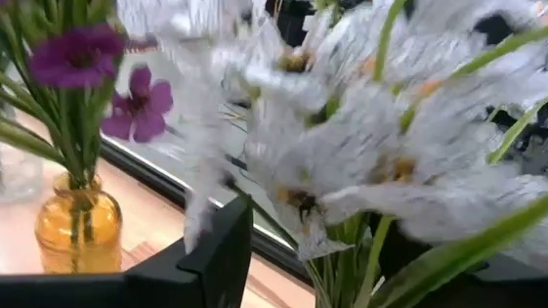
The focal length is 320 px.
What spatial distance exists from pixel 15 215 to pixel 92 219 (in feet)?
0.608

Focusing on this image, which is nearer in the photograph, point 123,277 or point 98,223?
point 123,277

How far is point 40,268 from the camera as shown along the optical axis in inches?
12.92

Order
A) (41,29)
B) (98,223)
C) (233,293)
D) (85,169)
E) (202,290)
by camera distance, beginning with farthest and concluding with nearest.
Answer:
(98,223) → (85,169) → (41,29) → (233,293) → (202,290)

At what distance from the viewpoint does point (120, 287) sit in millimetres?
35

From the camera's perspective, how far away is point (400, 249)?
81mm

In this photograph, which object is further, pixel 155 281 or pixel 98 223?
pixel 98 223

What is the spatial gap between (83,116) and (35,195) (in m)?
0.260

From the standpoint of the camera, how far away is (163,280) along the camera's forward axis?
0.151 ft

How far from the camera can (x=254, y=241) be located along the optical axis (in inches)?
16.28

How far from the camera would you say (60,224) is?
0.260 meters

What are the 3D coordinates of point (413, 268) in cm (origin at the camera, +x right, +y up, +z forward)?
(3.4, -2.8, 7.5)

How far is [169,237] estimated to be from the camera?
0.401 m

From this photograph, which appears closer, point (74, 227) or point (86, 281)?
point (86, 281)

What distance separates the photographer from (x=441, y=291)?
0.213ft

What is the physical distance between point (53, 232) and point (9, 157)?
0.493 ft

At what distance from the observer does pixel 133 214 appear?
0.419 m

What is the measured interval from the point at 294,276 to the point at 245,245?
331 millimetres

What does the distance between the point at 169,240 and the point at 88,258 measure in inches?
5.14

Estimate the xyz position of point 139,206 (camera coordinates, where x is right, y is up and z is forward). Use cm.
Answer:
(-18.2, -7.1, 43.3)

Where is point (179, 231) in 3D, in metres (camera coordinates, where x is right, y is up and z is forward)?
(-0.123, -0.100, 0.414)

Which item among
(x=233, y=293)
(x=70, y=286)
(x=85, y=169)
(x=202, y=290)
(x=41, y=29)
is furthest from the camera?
(x=85, y=169)

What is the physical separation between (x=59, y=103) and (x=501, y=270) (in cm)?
22.3
